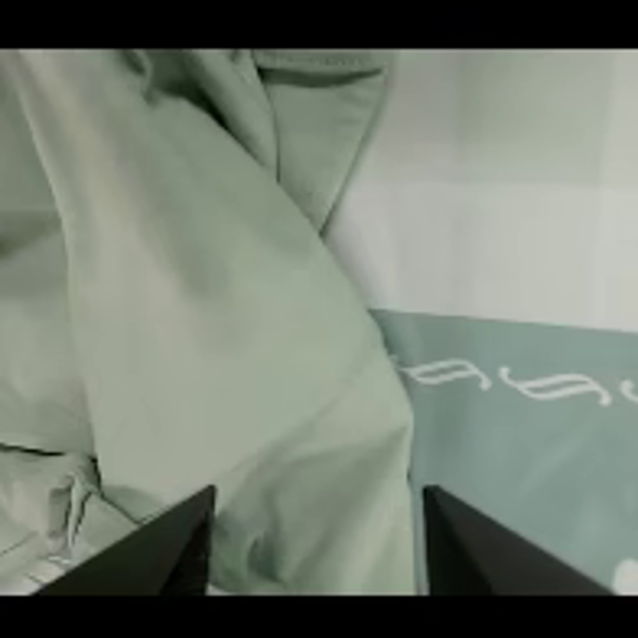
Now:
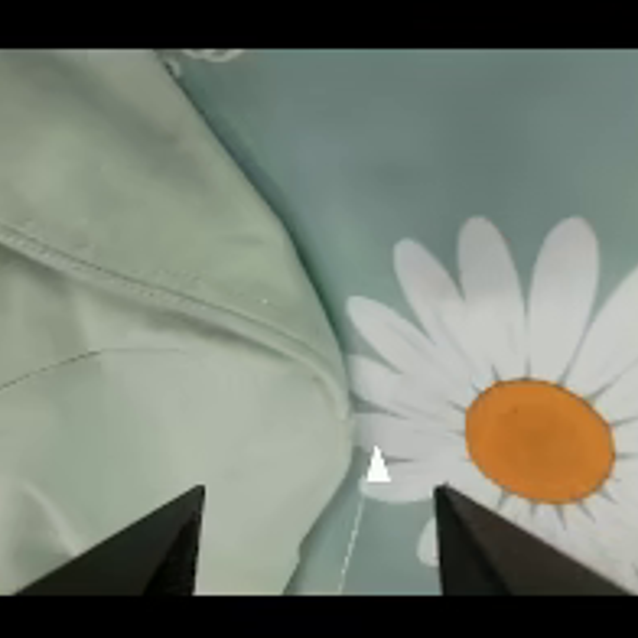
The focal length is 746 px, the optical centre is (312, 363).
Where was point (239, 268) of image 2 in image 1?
hidden
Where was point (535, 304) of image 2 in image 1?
out of view
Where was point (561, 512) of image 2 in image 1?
out of view
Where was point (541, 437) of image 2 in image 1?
out of view
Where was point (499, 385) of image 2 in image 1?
out of view
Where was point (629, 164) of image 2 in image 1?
out of view
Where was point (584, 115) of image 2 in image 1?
out of view
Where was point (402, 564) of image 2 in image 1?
out of view
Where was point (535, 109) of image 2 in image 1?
out of view
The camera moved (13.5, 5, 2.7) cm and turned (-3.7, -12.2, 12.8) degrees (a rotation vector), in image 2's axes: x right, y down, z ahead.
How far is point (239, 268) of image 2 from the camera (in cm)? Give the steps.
In image 1: hidden, so can't triangulate
Estimated depth: about 22.3 cm
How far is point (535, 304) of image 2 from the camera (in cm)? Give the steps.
In image 1: out of view, so can't triangulate
Estimated depth: about 18.5 cm
